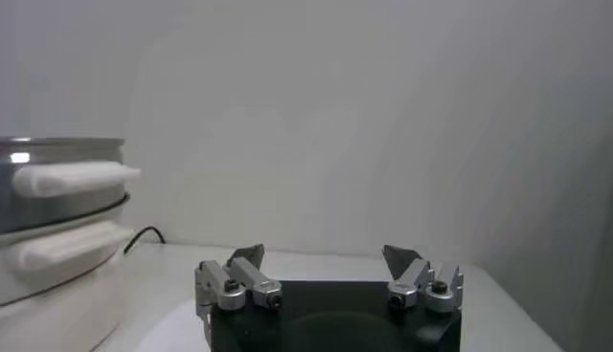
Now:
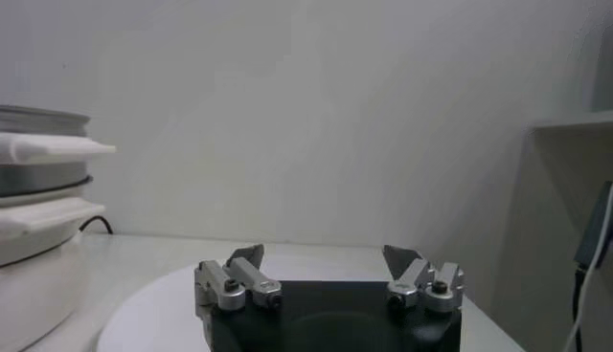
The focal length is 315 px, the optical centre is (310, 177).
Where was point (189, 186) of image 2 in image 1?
[232, 196]
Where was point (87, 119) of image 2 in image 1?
[120, 141]
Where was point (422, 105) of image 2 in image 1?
[486, 102]
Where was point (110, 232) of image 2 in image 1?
[162, 242]
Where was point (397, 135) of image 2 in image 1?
[455, 137]
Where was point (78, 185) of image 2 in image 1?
[111, 208]
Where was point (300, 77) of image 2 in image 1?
[342, 79]
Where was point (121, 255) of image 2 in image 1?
[167, 267]
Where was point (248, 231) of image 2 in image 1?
[292, 243]
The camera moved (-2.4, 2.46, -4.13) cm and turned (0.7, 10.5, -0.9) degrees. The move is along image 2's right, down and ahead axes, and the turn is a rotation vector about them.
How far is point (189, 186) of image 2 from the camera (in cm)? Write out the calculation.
Match in image 1: (232, 196)
Lens distortion: small
With the camera's turn undone = (232, 196) rotated by (-0.7, -10.5, 0.9) degrees = (167, 199)
Disparity in x = 167 - 189 = -22 px
Pixels from centre = 167 - 310 = -143 px
Depth = (focal length · move right - pixels from centre · move ahead) / disparity = (315 · (-2.4) - (-143) · (-4.13)) / (-22) = (-756 - 590.59) / (-22) = -1346.59 / (-22) = 61.2 cm
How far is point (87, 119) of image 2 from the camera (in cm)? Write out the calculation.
Match in image 1: (120, 141)
Lens distortion: small
With the camera's turn undone = (120, 141) rotated by (-0.7, -10.5, 0.9) degrees = (31, 136)
Disparity in x = 31 - 87 = -56 px
Pixels from centre = 31 - 310 = -279 px
Depth = (focal length · move right - pixels from centre · move ahead) / disparity = (315 · (-2.4) - (-279) · (-4.13)) / (-56) = (-756 - 1152.27) / (-56) = -1908.27 / (-56) = 34.1 cm
